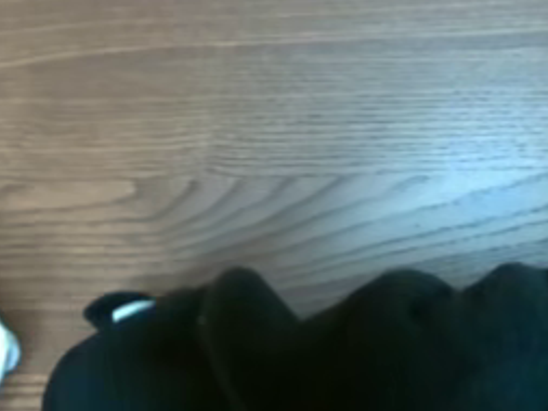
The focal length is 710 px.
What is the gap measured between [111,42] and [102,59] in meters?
0.013

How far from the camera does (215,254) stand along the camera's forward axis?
45.2 cm

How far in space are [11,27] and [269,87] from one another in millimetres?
183

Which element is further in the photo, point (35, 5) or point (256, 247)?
point (35, 5)

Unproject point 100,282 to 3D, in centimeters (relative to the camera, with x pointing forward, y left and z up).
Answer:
(45.8, 10.9, -4.8)

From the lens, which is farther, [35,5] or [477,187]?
[35,5]

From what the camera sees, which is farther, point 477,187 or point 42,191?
point 42,191

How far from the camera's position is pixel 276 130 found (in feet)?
1.495

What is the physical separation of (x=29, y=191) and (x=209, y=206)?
4.71 inches

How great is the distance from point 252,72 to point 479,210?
0.172 meters

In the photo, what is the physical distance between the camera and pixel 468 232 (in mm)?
436

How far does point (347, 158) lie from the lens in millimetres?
449

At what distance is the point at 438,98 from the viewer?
44.6 cm

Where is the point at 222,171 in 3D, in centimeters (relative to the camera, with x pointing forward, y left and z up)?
(45.7, 3.3, 2.2)

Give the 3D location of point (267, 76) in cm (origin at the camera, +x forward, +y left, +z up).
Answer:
(46.0, 0.4, 8.5)

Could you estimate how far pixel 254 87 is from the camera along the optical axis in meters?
0.460

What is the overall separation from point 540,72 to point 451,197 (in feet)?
0.330

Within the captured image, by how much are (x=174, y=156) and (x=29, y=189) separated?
98mm

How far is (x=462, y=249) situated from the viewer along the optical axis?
0.435 m

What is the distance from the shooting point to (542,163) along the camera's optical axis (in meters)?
0.435

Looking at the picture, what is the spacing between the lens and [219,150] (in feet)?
1.505
